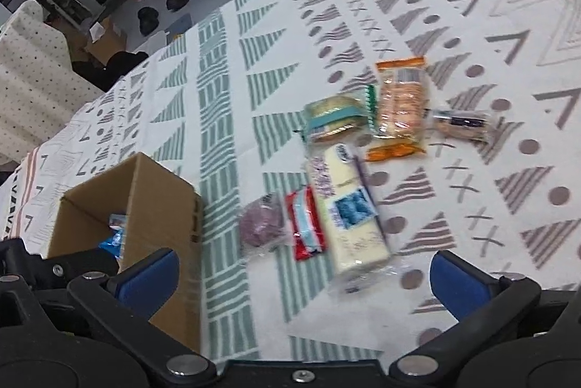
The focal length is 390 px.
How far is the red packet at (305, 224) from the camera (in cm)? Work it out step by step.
True size ≈ 6.1 cm
Edge pixels: (300, 189), (310, 258)
Apparent size = √((310 − 300)² + (258 − 189)²) = 70 px
Depth = focal length × true size ÷ apparent size = 390 × 6.1 ÷ 70 = 34.0 cm
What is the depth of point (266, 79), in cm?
47.8
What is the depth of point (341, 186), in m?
0.31
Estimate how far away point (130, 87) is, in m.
0.69
